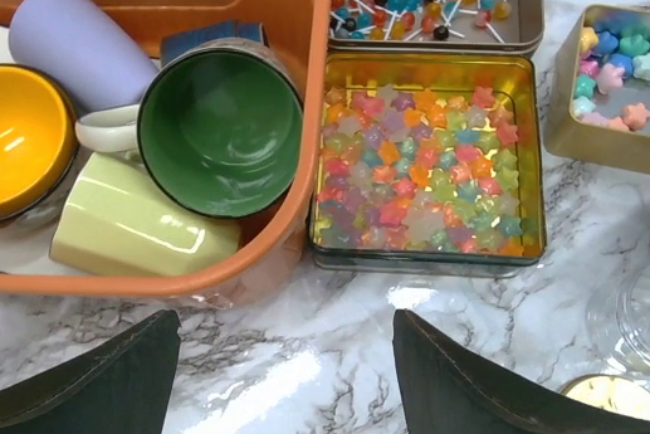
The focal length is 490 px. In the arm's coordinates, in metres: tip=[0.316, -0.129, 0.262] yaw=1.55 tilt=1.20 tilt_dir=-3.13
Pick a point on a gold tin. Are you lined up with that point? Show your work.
Gold tin: pixel (424, 259)
Going straight down, the gripper lands at: (316, 384)
Gap right in the picture ≈ 0.080 m
Gap up in the picture ≈ 0.084 m
Picture right, in the arm's axes = (cos(yaw), sin(yaw)) = (cos(1.55), sin(1.55)) = (0.021, 1.000)
Picture up, in the arm's axes = (-sin(yaw), cos(yaw)) = (-1.000, 0.021)
Move = gap right * picture right + gap up * picture up = 0.080 * (0.021, 1.000) + 0.084 * (-1.000, 0.021) = (-0.082, 0.082) m
Target = tip + move = (0.316, -0.129) + (-0.082, 0.082) = (0.234, -0.047) m
Distance to move = sqrt((-0.082)^2 + 0.082^2) = 0.116 m
Lined up (within 0.02 m)? 0.116 >= 0.02, so no
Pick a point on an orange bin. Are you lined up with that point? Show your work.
Orange bin: pixel (86, 281)
Going straight down, the gripper lands at: (316, 384)
Gap right in the picture ≈ -0.104 m
Gap up in the picture ≈ 0.036 m
Picture right, in the arm's axes = (cos(yaw), sin(yaw)) = (cos(1.55), sin(1.55)) = (0.021, 1.000)
Picture up, in the arm's axes = (-sin(yaw), cos(yaw)) = (-1.000, 0.021)
Move = gap right * picture right + gap up * picture up = -0.104 * (0.021, 1.000) + 0.036 * (-1.000, 0.021) = (-0.038, -0.103) m
Target = tip + move = (0.316, -0.129) + (-0.038, -0.103) = (0.278, -0.232) m
Distance to move = sqrt((-0.038)^2 + (-0.103)^2) = 0.110 m
Lined up (within 0.02 m)? 0.110 >= 0.02, so no
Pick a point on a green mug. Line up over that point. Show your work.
Green mug: pixel (220, 127)
Going straight down, the gripper lands at: (316, 384)
Gap right in the picture ≈ -0.071 m
Gap up in the picture ≈ 0.191 m
Picture right, in the arm's axes = (cos(yaw), sin(yaw)) = (cos(1.55), sin(1.55)) = (0.021, 1.000)
Picture up, in the arm's axes = (-sin(yaw), cos(yaw)) = (-1.000, 0.021)
Move = gap right * picture right + gap up * picture up = -0.071 * (0.021, 1.000) + 0.191 * (-1.000, 0.021) = (-0.192, -0.067) m
Target = tip + move = (0.316, -0.129) + (-0.192, -0.067) = (0.124, -0.196) m
Distance to move = sqrt((-0.192)^2 + (-0.067)^2) = 0.203 m
Lined up to begin with (within 0.02 m)? 0.203 >= 0.02, so no
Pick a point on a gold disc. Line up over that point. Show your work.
Gold disc: pixel (612, 396)
Going straight down, the gripper lands at: (316, 384)
Gap right in the picture ≈ 0.215 m
Gap up in the picture ≈ -0.012 m
Picture right, in the arm's axes = (cos(yaw), sin(yaw)) = (cos(1.55), sin(1.55)) = (0.021, 1.000)
Picture up, in the arm's axes = (-sin(yaw), cos(yaw)) = (-1.000, 0.021)
Move = gap right * picture right + gap up * picture up = 0.215 * (0.021, 1.000) + (-0.012) * (-1.000, 0.021) = (0.017, 0.215) m
Target = tip + move = (0.316, -0.129) + (0.017, 0.215) = (0.333, 0.086) m
Distance to move = sqrt(0.017^2 + 0.215^2) = 0.216 m
Lined up to begin with (within 0.02 m)? 0.216 >= 0.02, so no
